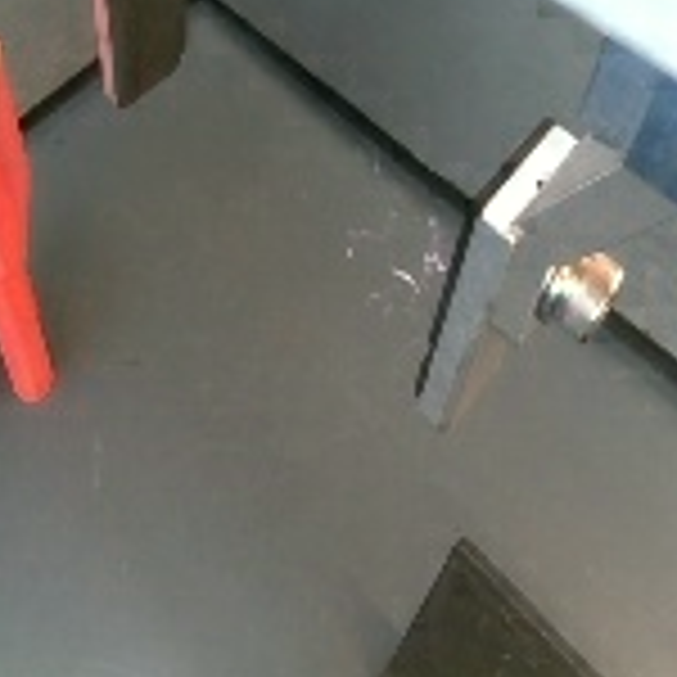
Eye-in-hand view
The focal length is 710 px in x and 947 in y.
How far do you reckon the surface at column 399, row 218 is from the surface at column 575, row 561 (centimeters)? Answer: 13.1 cm
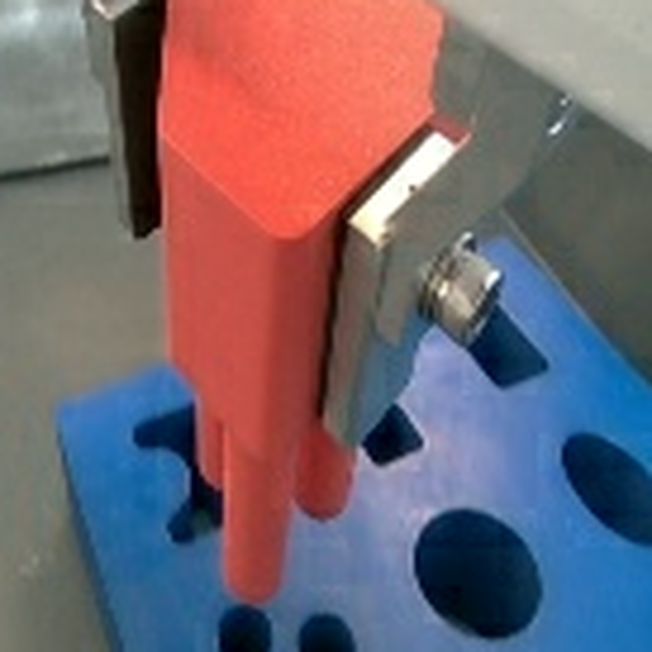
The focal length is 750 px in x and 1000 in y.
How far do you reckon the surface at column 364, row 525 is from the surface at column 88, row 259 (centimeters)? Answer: 24.4 cm
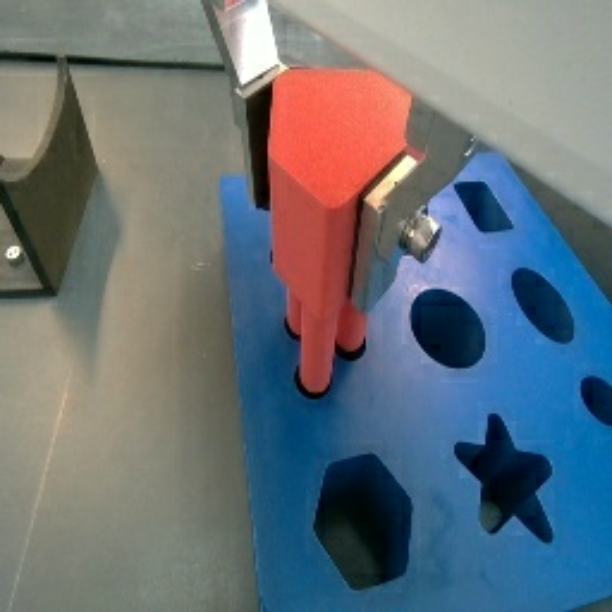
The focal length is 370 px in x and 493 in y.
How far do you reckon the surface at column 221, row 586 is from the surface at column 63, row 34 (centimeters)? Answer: 47.9 cm
